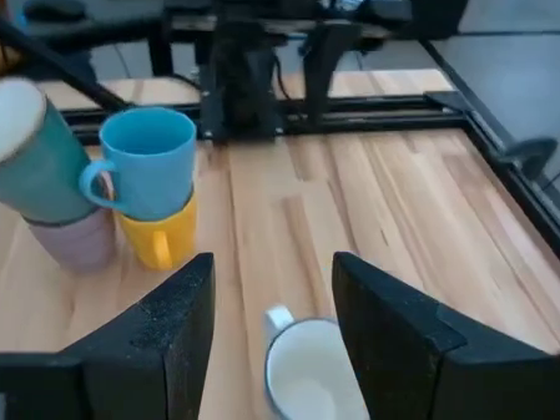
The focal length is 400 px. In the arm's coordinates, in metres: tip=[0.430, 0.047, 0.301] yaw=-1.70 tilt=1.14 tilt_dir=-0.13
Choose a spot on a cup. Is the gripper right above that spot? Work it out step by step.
Cup: pixel (147, 135)
Where the gripper would land: below the picture
Offset right in the picture ≈ -0.103 m
Offset up in the picture ≈ 0.277 m
Picture right, in the arm's axes = (cos(yaw), sin(yaw)) = (cos(-1.70), sin(-1.70)) = (-0.129, -0.992)
Picture up, in the arm's axes = (-sin(yaw), cos(yaw)) = (0.992, -0.129)
Move = offset right · picture right + offset up · picture up = -0.103 · (-0.129, -0.992) + 0.277 · (0.992, -0.129) = (0.288, 0.066) m
Goal = tip + move = (0.430, 0.047) + (0.288, 0.066) = (0.718, 0.113) m
Distance to move = √(0.288² + 0.066²) = 0.295 m
Lined up (within 0.02 m)? 0.295 ≥ 0.02, so no
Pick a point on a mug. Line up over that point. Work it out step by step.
Mug: pixel (6, 143)
Where the gripper would land: below the picture
Offset right in the picture ≈ -0.182 m
Offset up in the picture ≈ 0.178 m
Picture right, in the arm's axes = (cos(yaw), sin(yaw)) = (cos(-1.70), sin(-1.70)) = (-0.129, -0.992)
Picture up, in the arm's axes = (-sin(yaw), cos(yaw)) = (0.992, -0.129)
Move = offset right · picture right + offset up · picture up = -0.182 · (-0.129, -0.992) + 0.178 · (0.992, -0.129) = (0.200, 0.158) m
Goal = tip + move = (0.430, 0.047) + (0.200, 0.158) = (0.630, 0.205) m
Distance to move = √(0.200² + 0.158²) = 0.255 m
Lined up already (within 0.02 m)? 0.255 ≥ 0.02, so no
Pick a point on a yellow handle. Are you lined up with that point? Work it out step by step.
Yellow handle: pixel (159, 239)
Where the gripper would land: below the picture
Offset right in the picture ≈ -0.087 m
Offset up in the picture ≈ 0.189 m
Picture right, in the arm's axes = (cos(yaw), sin(yaw)) = (cos(-1.70), sin(-1.70)) = (-0.129, -0.992)
Picture up, in the arm's axes = (-sin(yaw), cos(yaw)) = (0.992, -0.129)
Move = offset right · picture right + offset up · picture up = -0.087 · (-0.129, -0.992) + 0.189 · (0.992, -0.129) = (0.199, 0.062) m
Goal = tip + move = (0.430, 0.047) + (0.199, 0.062) = (0.629, 0.109) m
Distance to move = √(0.199² + 0.062²) = 0.208 m
Lined up (within 0.02 m)? 0.208 ≥ 0.02, so no
